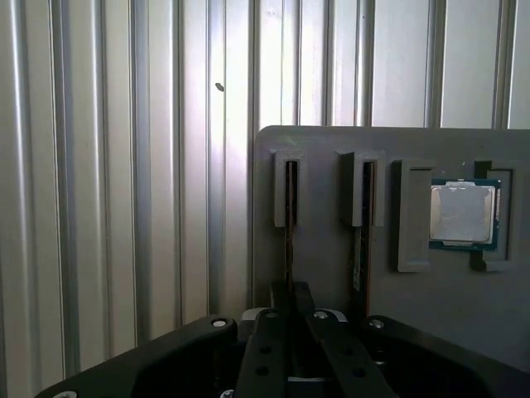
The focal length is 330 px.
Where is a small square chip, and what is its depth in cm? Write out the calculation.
Pixel: (464, 205)
Endpoints: (464, 180), (464, 249)
Span in the image = 249 − 180 = 69 px
Actual span ≈ 3.7 cm
Distance = focal length × actual span / span in the image = 330 × 3.7 / 69 = 17.7 cm
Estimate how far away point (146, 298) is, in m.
0.18
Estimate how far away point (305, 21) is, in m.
0.17
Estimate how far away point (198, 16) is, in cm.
17.0
